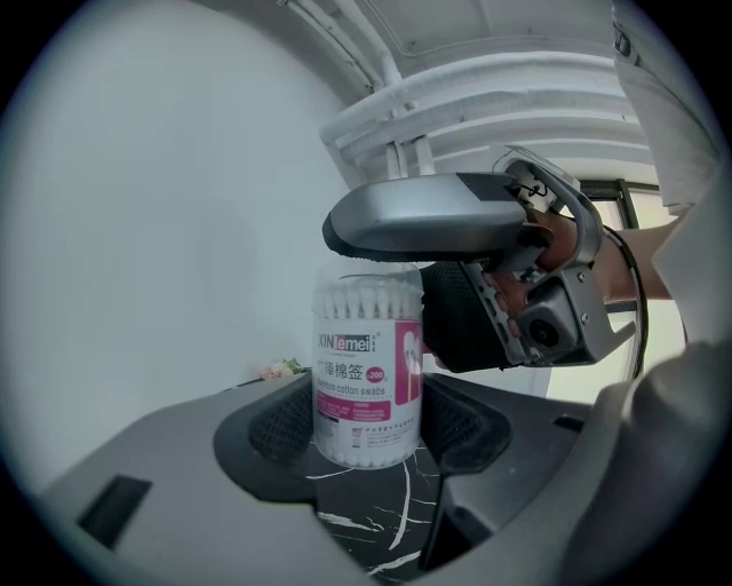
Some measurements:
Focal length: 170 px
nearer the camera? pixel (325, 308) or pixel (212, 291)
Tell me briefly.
Pixel (325, 308) is the nearer one.
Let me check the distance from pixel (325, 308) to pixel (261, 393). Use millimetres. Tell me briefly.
roughly 46 mm
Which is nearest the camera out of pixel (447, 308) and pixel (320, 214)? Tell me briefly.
Closer: pixel (447, 308)
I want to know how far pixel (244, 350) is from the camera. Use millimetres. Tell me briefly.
Around 536 mm.
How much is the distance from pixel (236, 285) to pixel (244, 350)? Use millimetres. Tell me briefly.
236 mm or so.
